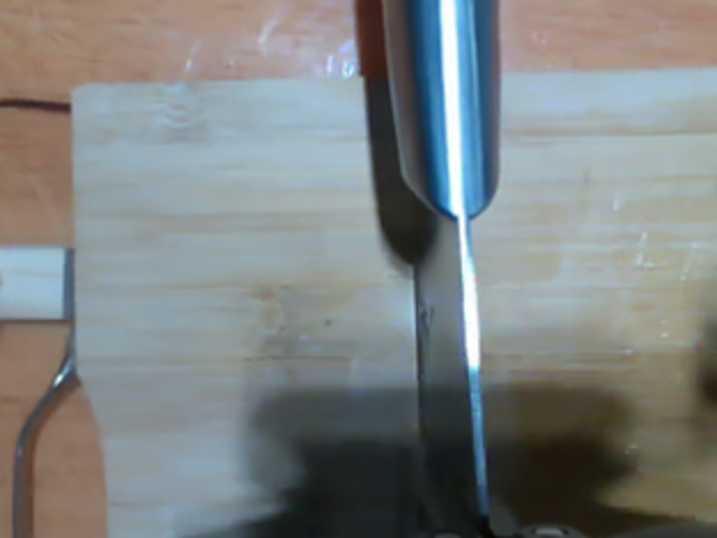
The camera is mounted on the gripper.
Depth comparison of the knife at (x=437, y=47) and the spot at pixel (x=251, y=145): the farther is the spot at pixel (x=251, y=145).
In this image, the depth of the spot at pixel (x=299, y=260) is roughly two hundred seventy millimetres.
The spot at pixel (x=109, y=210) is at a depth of two hundred seventy millimetres.
